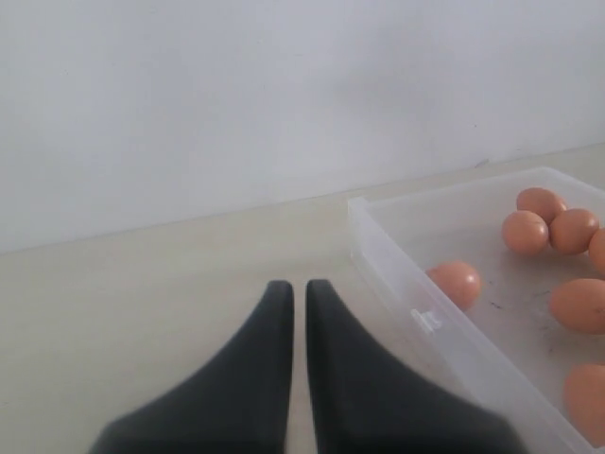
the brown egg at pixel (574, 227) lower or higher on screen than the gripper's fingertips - higher
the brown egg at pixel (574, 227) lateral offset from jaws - 0.251 meters to the right
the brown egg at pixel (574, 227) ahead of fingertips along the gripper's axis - 0.299 meters
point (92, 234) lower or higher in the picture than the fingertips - higher
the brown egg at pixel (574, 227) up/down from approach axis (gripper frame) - 0.099 meters down
